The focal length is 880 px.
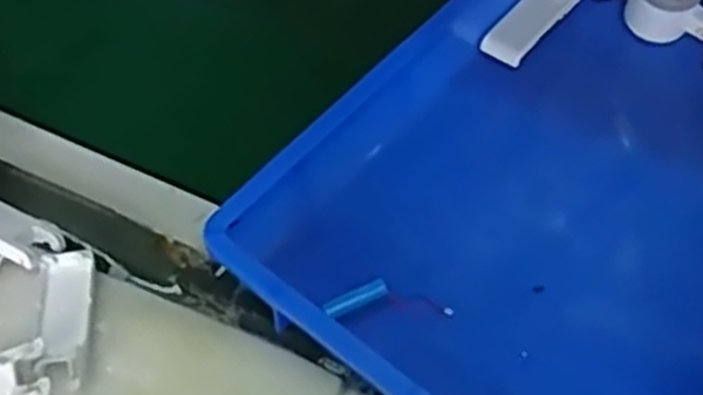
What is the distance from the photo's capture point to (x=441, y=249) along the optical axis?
650 mm

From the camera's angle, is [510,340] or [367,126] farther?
[367,126]

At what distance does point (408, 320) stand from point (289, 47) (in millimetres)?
662

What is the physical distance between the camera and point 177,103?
1.233 m

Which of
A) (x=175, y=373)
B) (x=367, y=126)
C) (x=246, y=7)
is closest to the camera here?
(x=175, y=373)

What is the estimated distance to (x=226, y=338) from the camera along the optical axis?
624 millimetres

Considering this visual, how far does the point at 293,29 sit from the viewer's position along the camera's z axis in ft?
3.933

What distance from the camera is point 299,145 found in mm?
635

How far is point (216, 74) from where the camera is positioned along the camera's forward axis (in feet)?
4.004

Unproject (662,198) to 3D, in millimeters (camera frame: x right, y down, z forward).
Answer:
(249, 1, 696)

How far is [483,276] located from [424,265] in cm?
4.4

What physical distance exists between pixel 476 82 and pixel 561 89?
0.247ft

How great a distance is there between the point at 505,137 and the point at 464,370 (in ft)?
0.663

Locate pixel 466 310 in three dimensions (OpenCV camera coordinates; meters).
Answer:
(0.083, 0.081, 0.628)

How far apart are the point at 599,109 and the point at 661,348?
21.9 centimetres

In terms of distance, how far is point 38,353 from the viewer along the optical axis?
0.595 meters

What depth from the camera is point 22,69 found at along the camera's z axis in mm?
1168

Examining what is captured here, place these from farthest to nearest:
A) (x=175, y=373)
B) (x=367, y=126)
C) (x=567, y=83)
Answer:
(x=567, y=83), (x=367, y=126), (x=175, y=373)

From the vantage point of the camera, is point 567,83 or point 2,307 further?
point 567,83

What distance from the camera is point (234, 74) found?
4.009 ft

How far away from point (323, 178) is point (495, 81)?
7.02 inches

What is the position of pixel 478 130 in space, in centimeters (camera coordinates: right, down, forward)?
(10.2, -5.4, 70.6)

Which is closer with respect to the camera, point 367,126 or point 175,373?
point 175,373
